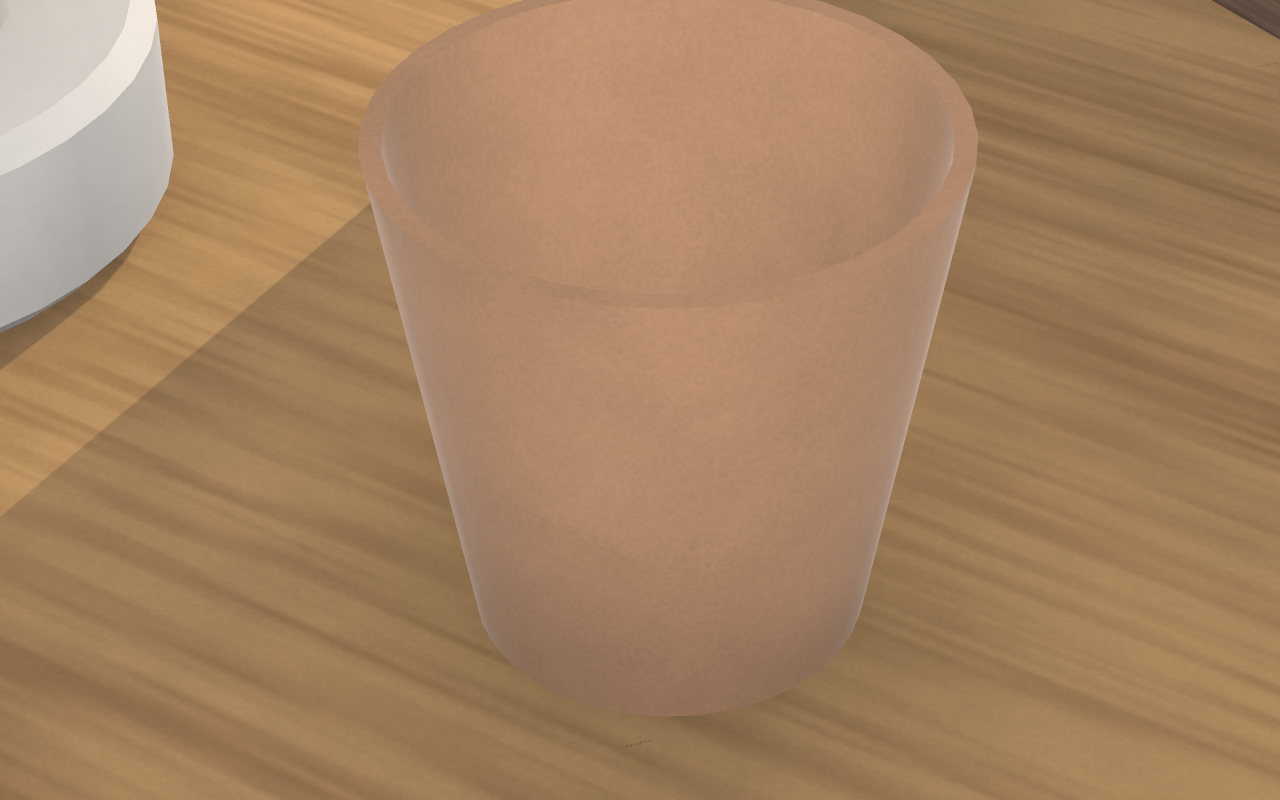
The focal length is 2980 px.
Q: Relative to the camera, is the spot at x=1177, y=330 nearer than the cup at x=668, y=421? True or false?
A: false
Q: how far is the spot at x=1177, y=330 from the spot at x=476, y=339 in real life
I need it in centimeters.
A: 15.5 cm
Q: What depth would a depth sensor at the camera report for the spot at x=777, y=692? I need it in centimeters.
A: 41.2 cm
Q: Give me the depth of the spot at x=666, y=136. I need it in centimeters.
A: 42.5 cm
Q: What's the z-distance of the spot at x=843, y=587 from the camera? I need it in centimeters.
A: 40.7 cm
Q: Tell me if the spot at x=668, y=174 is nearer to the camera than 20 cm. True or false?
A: false
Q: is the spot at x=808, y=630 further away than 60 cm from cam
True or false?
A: false
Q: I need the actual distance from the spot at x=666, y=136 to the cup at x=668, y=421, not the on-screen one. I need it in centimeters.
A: 7.0 cm
